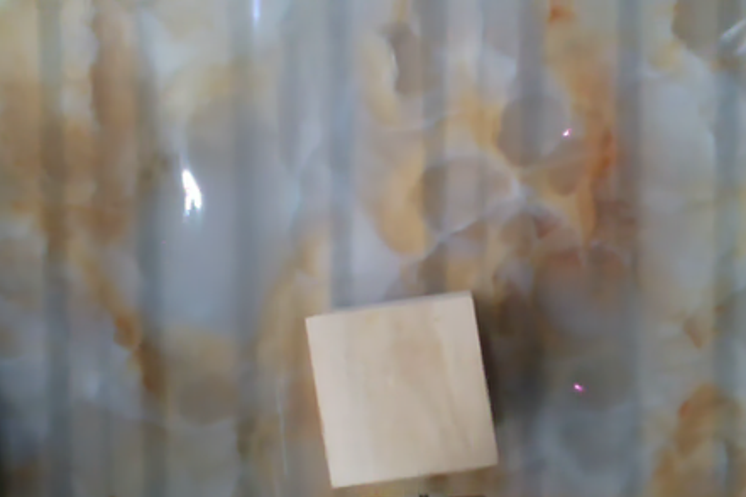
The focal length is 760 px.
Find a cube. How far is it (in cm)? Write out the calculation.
Location: (401, 389)
Endpoints: (388, 303), (415, 477)
Apparent size = sqrt((415 - 388)**2 + (477 - 303)**2) = 176 px
Real size ~ 6.1 cm
Depth = focal length * real size / apparent size = 760 * 6.1 / 176 = 26.3 cm
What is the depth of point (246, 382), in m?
0.322
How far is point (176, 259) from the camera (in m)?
0.321
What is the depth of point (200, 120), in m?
0.318
